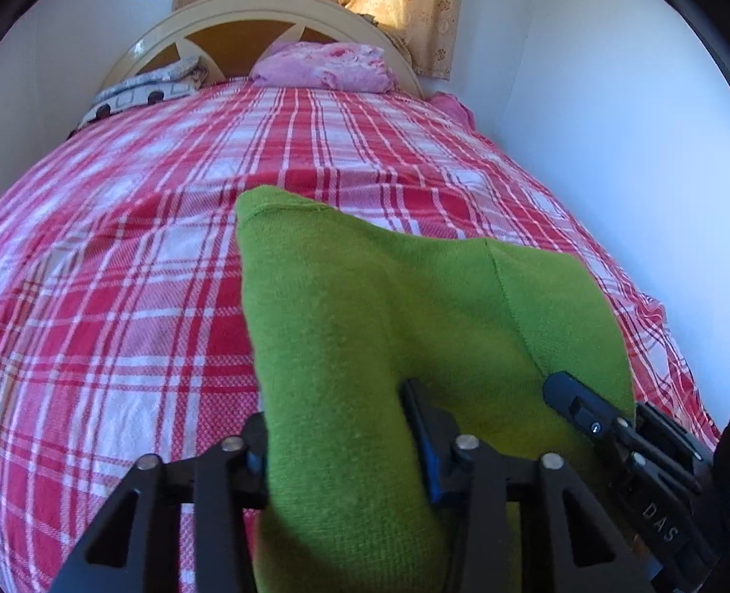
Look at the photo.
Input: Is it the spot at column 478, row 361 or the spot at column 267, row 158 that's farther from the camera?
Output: spot at column 267, row 158
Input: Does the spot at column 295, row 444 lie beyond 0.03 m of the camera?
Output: Yes.
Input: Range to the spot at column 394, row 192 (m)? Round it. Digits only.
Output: 0.28
